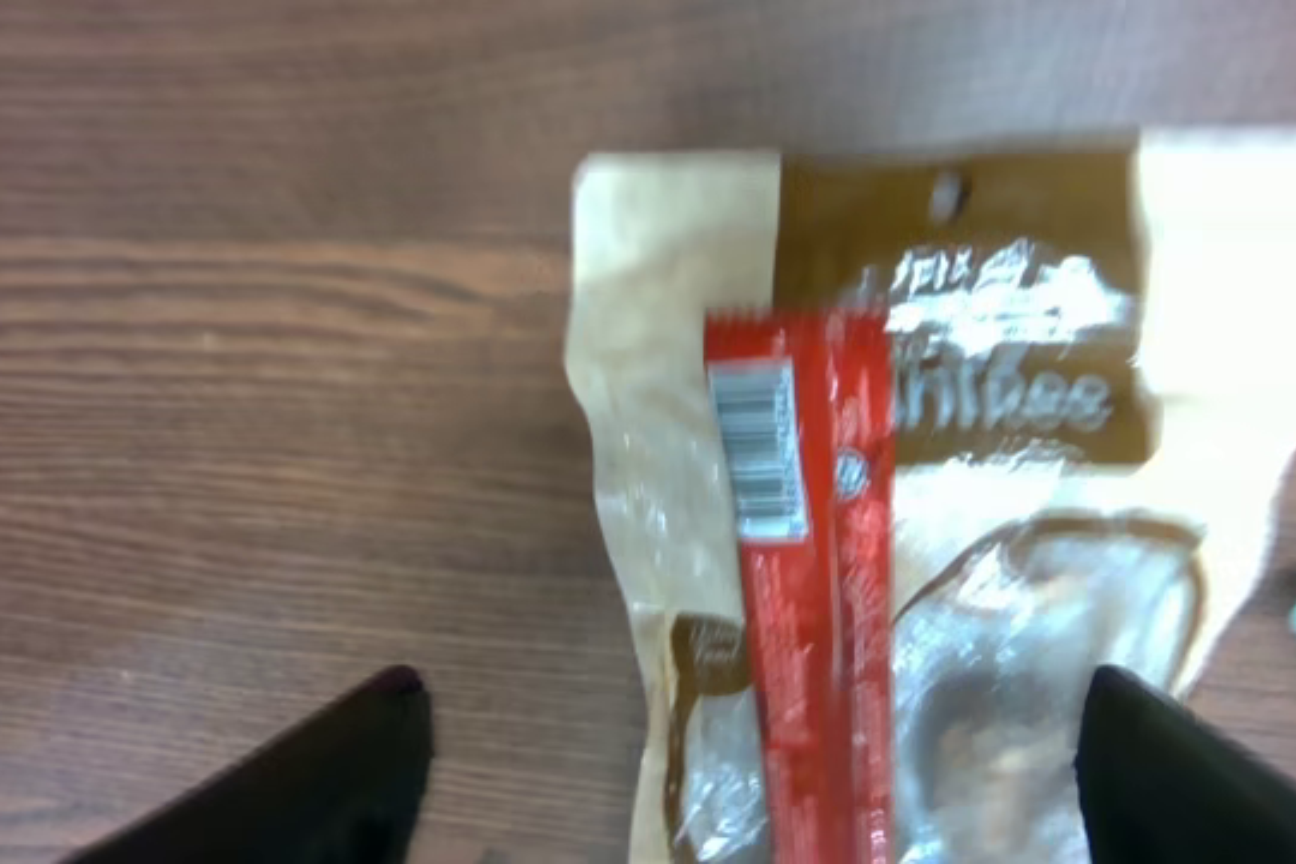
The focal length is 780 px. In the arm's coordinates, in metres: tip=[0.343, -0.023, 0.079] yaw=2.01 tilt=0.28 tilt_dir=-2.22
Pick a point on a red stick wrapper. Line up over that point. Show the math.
Red stick wrapper: pixel (826, 627)
Spot straight below the gripper: (776, 559)
Gap right in the picture ~ 0.010 m
Gap up in the picture ~ -0.012 m
Picture right, in the arm's axes = (cos(yaw), sin(yaw)) = (cos(2.01), sin(2.01)) = (-0.425, 0.905)
Picture up, in the arm's axes = (-sin(yaw), cos(yaw)) = (-0.905, -0.425)
Move = gap right * picture right + gap up * picture up = 0.010 * (-0.425, 0.905) + (-0.012) * (-0.905, -0.425) = (0.007, 0.014) m
Goal = tip + move = (0.343, -0.023) + (0.007, 0.014) = (0.350, -0.009) m
Length of the move = sqrt(0.007**2 + 0.014**2) = 0.016 m
Lined up already (within 0.02 m)? 0.016 < 0.02, so yes
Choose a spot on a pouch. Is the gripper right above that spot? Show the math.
Pouch: pixel (1222, 289)
Spot straight below the gripper: (776, 559)
Gap right in the picture ~ 0.080 m
Gap up in the picture ~ 0.050 m
Picture right, in the arm's axes = (cos(yaw), sin(yaw)) = (cos(2.01), sin(2.01)) = (-0.425, 0.905)
Picture up, in the arm's axes = (-sin(yaw), cos(yaw)) = (-0.905, -0.425)
Move = gap right * picture right + gap up * picture up = 0.080 * (-0.425, 0.905) + 0.050 * (-0.905, -0.425) = (-0.079, 0.051) m
Goal = tip + move = (0.343, -0.023) + (-0.079, 0.051) = (0.264, 0.028) m
Length of the move = sqrt((-0.079)**2 + 0.051**2) = 0.094 m
Lined up (within 0.02 m)? 0.094 >= 0.02, so no
